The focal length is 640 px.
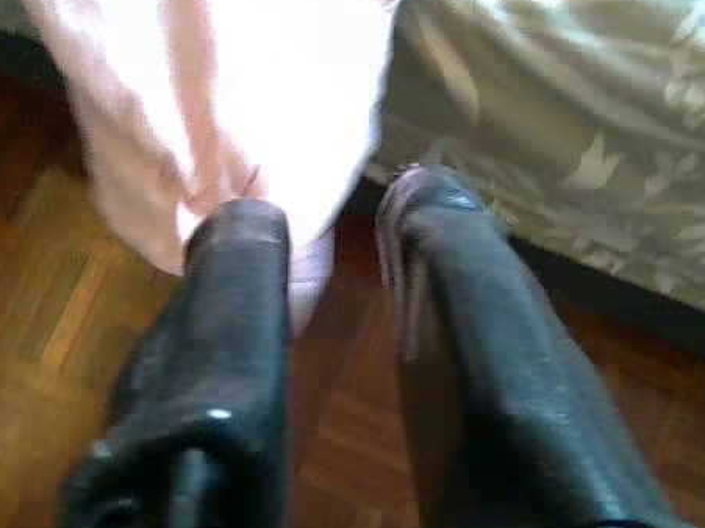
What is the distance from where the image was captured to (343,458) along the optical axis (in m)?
0.70

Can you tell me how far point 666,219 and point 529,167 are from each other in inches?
4.39

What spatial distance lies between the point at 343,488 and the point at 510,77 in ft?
1.64

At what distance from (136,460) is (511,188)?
450 millimetres

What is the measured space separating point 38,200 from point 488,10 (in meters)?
0.56

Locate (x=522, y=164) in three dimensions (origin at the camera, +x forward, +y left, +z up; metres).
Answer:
(0.451, -0.120, 0.071)

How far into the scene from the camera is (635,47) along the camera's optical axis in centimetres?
35.9

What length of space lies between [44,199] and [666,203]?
630 mm

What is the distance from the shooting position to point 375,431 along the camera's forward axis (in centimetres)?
71.4

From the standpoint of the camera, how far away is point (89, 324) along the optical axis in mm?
683

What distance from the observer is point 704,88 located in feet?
1.20

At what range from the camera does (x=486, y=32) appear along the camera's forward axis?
0.36 meters

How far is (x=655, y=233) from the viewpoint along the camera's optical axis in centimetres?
48.9

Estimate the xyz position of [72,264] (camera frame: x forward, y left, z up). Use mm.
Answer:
(689, 323, -1)

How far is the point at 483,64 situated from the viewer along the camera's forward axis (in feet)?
1.24

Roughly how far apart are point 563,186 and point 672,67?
11.9 centimetres

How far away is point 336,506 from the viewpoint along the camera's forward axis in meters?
0.70

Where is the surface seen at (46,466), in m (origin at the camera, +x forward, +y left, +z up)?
(0.651, 0.338, -0.223)
